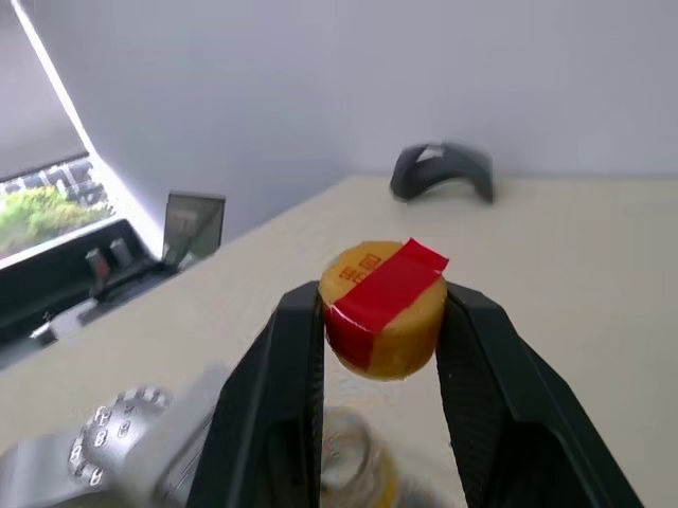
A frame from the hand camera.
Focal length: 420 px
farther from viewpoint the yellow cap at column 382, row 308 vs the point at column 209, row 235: The point at column 209, row 235
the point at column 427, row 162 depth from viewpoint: 72.5 cm
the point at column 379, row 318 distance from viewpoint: 8.0 cm
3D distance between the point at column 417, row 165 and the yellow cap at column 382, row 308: 67.6 cm
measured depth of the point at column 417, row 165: 72.4 cm
